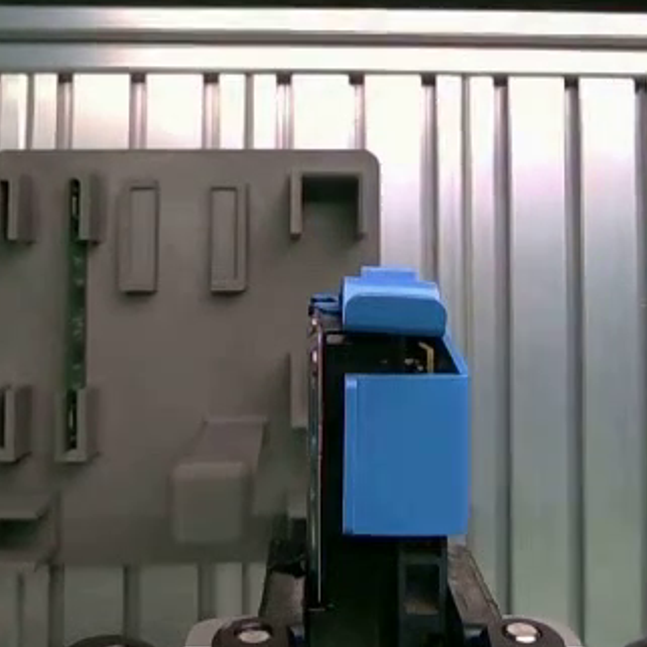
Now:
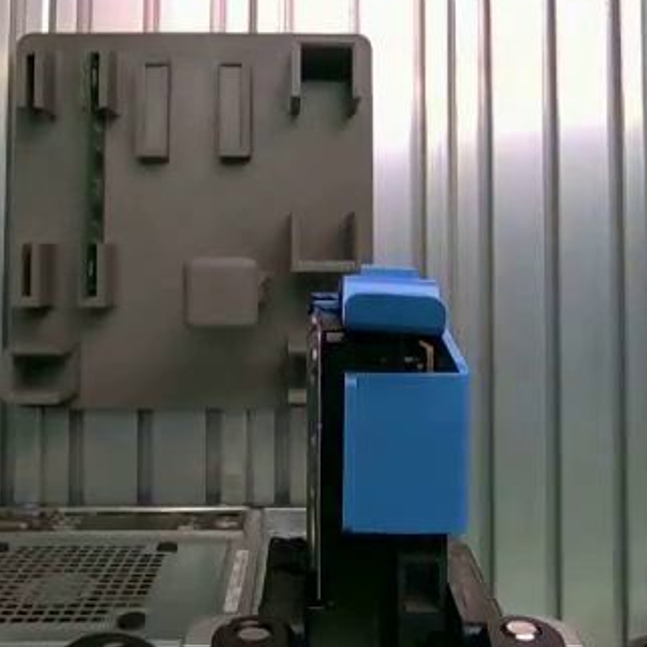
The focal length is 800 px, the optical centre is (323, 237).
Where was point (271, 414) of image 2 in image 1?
[269, 567]
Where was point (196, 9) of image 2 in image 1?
[186, 122]
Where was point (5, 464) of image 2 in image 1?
out of view
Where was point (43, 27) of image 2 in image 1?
[19, 143]
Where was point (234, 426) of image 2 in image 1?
[229, 580]
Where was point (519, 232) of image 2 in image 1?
[539, 365]
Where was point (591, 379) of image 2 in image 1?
[618, 526]
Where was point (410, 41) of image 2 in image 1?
[420, 155]
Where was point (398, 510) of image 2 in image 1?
moved
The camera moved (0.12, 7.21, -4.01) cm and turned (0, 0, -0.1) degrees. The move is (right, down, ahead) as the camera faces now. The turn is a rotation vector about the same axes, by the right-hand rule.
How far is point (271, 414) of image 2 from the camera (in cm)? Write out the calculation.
In image 1: (269, 567)
Lens distortion: small
Without the rotation = (269, 567) rotated by (0, 0, 0.1) degrees = (268, 567)
Disparity in y = 567 - 414 = 153 px
Pixels from centre = 567 - 237 = 330 px
Depth = (focal length × move down - pixels from centre × move ahead) / disparity = (800 × 7.21 - 330 × (-4.01)) / 153 = (5768 - (-1323.3)) / 153 = 7091.3 / 153 = 46.3 cm
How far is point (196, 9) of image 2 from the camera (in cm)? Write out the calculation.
In image 1: (186, 122)
Lens distortion: small
Without the rotation = (186, 122) rotated by (0, 0, 0.1) degrees = (186, 122)
Disparity in y = 122 - 9 = 113 px
Pixels from centre = 122 - 237 = -115 px
Depth = (focal length × move down - pixels from centre × move ahead) / disparity = (800 × 7.21 - (-115) × (-4.01)) / 113 = (5768 - 461.15) / 113 = 5306.85 / 113 = 47.0 cm
